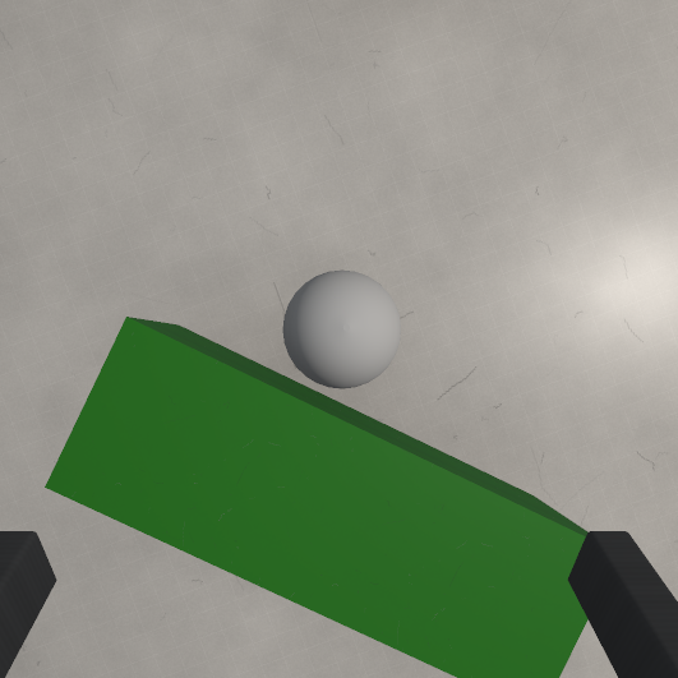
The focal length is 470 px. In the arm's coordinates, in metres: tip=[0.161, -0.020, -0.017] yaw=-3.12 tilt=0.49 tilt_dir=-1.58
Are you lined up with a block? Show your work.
Block: pixel (327, 510)
Going straight down, the gripper lands at: (312, 503)
Gap right in the picture ≈ 0.004 m
Gap up in the picture ≈ -0.002 m
Picture right, in the arm's axes = (cos(yaw), sin(yaw)) = (cos(-3.12), sin(-3.12)) = (-1.000, -0.022)
Picture up, in the arm's axes = (-sin(yaw), cos(yaw)) = (0.022, -1.000)
Move = gap right × picture right + gap up × picture up = 0.004 × (-1.000, -0.022) + (-0.002) × (0.022, -1.000) = (-0.004, 0.002) m
Goal = tip + move = (0.161, -0.020) + (-0.004, 0.002) = (0.157, -0.018) m
Length of the move = √((-0.004)² + 0.002²) = 0.004 m
Lined up (within 0.02 m)? 0.004 < 0.02, so yes
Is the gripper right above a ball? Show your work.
Ball: pixel (341, 330)
Going straight down, the gripper lands at: (312, 503)
Gap right in the picture ≈ 0.008 m
Gap up in the picture ≈ 0.048 m
Picture right, in the arm's axes = (cos(yaw), sin(yaw)) = (cos(-3.12), sin(-3.12)) = (-1.000, -0.022)
Picture up, in the arm's axes = (-sin(yaw), cos(yaw)) = (0.022, -1.000)
Move = gap right × picture right + gap up × picture up = 0.008 × (-1.000, -0.022) + 0.048 × (0.022, -1.000) = (-0.007, -0.048) m
Goal = tip + move = (0.161, -0.020) + (-0.007, -0.048) = (0.154, -0.068) m
Length of the move = √((-0.007)² + (-0.048)²) = 0.049 m
Lined up (within 0.02 m)? 0.049 ≥ 0.02, so no
